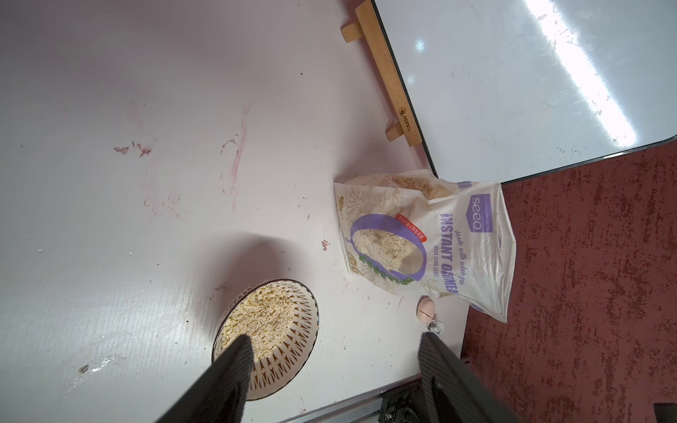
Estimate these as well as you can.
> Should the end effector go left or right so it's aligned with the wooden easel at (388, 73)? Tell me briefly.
Looks like right.
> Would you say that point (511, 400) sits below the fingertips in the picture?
Yes.
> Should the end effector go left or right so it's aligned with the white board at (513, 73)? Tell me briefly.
Looks like right.
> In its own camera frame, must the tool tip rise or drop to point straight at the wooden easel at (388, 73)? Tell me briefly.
Go up to aim at the wooden easel at (388, 73).
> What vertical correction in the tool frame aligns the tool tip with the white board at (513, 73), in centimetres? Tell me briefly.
The white board at (513, 73) is 9.7 cm up.
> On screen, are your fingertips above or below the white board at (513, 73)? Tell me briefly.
The fingertips appear below the white board at (513, 73) in the 2D image.
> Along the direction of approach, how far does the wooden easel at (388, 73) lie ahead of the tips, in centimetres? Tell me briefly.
Around 31.2 cm to go.
